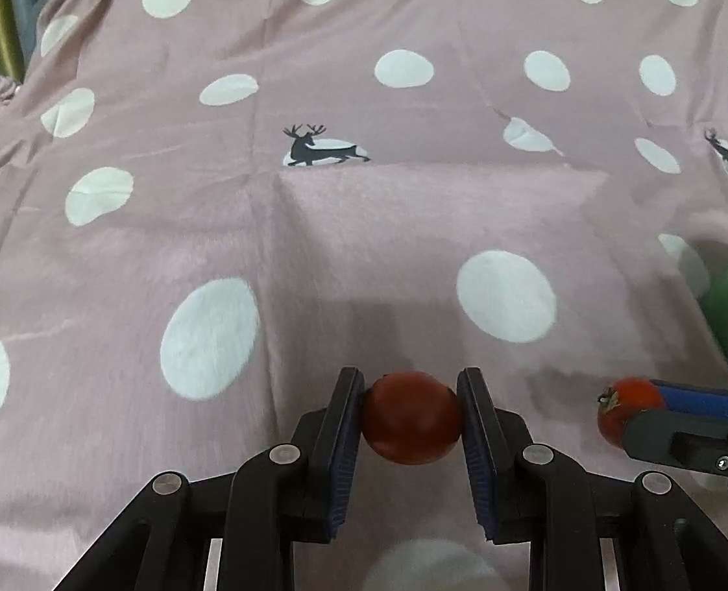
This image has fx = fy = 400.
Determine whether the spot at pixel [560, 420] is positioned at a distance of less than 94 mm from the camera.
(1) No
(2) Yes
-> 1
Determine whether the spot at pixel [217, 335] is positioned at a distance of less than 300 mm from the camera.
(1) No
(2) Yes
-> 2
Determine whether the spot at pixel [153, 327] is positioned at a distance of less than 400 mm from the camera.
(1) No
(2) Yes
-> 2
Determine whether the spot at pixel [212, 151] is positioned at a distance of less than 700 mm from the camera.
(1) No
(2) Yes
-> 2
Determine whether the spot at pixel [502, 58] is positioned at a distance of less than 900 mm from the camera.
(1) No
(2) Yes
-> 2
Determine whether the spot at pixel [267, 304] is positioned at a distance of less than 110 mm from the camera.
(1) Yes
(2) No
-> 2
How far from the camera would you say the spot at pixel [642, 179] is?
(1) 679 mm
(2) 331 mm
(3) 161 mm
(4) 78 mm
-> 2
The spot at pixel [217, 335] from the spot at pixel [502, 58], distance?
(1) 466 mm
(2) 788 mm
-> 1
